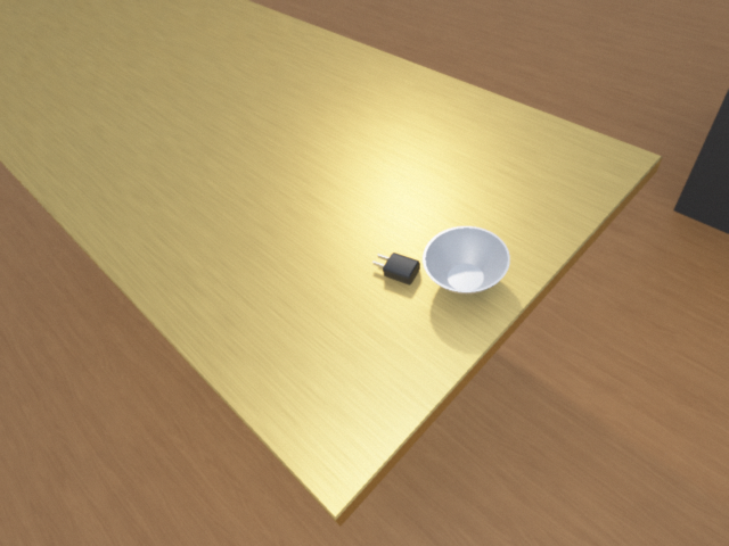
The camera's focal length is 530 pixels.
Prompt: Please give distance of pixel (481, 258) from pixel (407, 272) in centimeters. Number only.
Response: 9.2

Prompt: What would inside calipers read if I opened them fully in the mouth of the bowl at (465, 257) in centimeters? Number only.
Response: 9.4

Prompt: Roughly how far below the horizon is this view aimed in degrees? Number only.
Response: 51

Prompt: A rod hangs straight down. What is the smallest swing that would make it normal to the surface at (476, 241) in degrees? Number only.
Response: 56

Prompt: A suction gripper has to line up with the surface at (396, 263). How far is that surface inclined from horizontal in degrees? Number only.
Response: 1

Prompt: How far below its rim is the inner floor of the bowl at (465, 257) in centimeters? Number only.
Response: 3.7

